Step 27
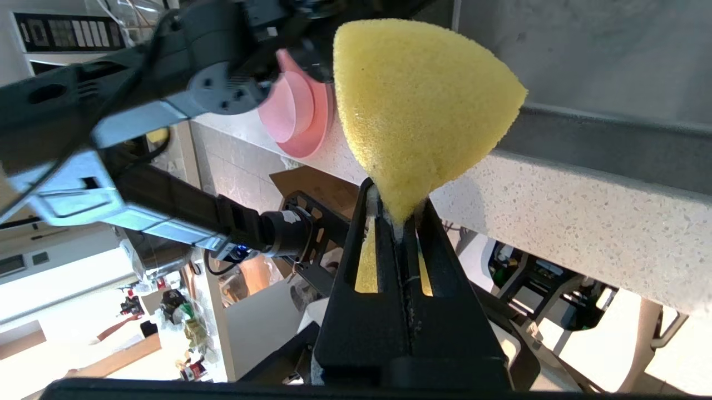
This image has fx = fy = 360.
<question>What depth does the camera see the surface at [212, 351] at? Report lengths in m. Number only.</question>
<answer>1.58</answer>
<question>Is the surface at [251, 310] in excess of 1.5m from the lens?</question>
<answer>yes</answer>
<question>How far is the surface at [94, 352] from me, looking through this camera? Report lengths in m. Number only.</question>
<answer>3.58</answer>
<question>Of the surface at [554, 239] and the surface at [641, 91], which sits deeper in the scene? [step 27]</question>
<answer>surface at [641, 91]</answer>
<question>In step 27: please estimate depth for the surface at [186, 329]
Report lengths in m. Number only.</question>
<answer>1.60</answer>
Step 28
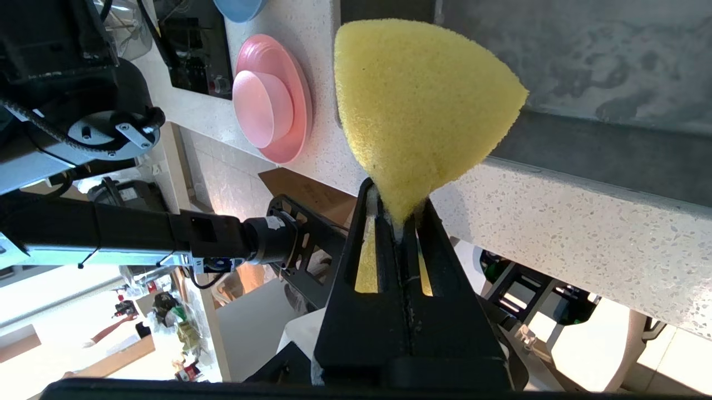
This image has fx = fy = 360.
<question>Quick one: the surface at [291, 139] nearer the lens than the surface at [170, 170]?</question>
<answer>yes</answer>
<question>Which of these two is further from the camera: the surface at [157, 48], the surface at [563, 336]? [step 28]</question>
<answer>surface at [563, 336]</answer>
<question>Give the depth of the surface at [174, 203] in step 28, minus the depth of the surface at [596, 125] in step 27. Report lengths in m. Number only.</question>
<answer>0.75</answer>
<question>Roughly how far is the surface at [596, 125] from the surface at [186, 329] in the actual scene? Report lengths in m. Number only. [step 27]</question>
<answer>1.70</answer>
